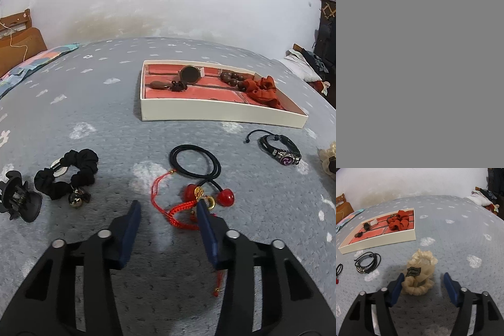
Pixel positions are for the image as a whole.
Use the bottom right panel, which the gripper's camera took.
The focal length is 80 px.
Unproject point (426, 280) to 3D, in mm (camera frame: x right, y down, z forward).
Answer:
(9, 40, 106)

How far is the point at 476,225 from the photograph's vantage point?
0.256 metres

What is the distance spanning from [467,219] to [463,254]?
10.20 inches

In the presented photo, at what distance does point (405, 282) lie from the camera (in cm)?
9.7

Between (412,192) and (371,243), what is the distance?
1.317m

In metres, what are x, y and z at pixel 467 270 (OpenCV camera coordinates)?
(0.089, 0.035, 0.128)

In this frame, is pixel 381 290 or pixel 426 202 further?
pixel 426 202

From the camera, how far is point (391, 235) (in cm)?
19.3

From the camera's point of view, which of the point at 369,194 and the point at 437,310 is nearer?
the point at 437,310

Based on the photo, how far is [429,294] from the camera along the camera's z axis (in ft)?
0.351

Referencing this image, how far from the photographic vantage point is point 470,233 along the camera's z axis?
216mm

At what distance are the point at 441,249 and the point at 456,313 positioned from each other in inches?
5.27

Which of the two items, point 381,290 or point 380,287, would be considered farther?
point 380,287

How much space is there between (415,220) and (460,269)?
0.840 ft

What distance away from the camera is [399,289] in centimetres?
8.8

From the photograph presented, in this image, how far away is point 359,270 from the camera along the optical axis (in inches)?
5.48

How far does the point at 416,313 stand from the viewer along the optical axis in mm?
87
